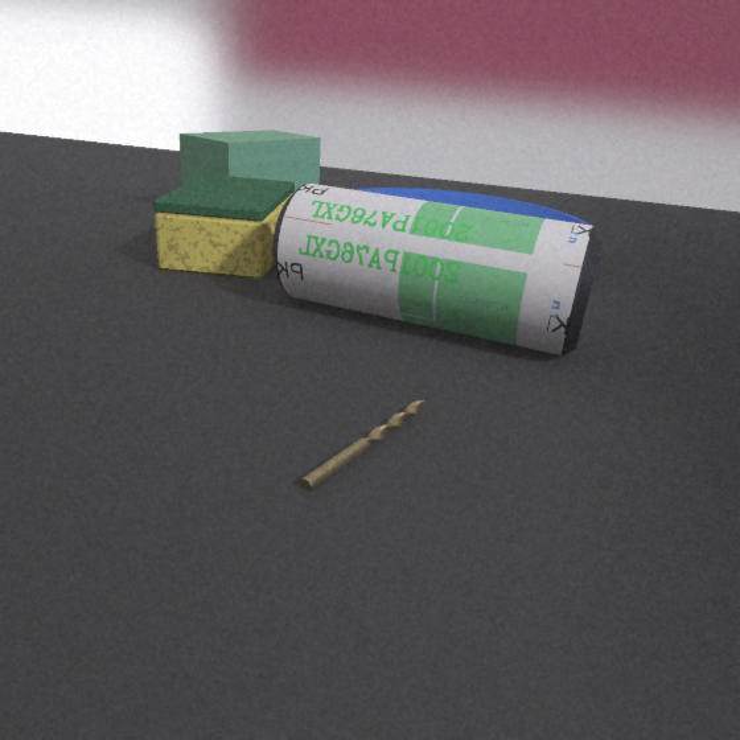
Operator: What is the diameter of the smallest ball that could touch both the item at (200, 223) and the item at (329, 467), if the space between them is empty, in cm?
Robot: 14.2
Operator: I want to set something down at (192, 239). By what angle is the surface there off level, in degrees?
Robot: 90
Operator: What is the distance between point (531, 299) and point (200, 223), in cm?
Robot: 16.9
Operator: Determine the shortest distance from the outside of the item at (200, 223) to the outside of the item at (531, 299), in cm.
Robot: 2.3
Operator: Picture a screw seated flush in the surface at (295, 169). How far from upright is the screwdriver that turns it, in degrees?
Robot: 90
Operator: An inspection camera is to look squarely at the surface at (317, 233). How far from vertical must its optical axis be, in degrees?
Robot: 64
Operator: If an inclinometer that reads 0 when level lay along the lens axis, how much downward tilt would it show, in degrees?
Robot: 26
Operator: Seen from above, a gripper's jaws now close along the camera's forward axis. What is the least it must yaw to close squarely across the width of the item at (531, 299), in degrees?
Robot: 22
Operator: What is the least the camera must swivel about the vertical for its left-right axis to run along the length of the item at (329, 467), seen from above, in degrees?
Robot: 54
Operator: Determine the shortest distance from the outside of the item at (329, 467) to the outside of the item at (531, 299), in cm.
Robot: 5.5
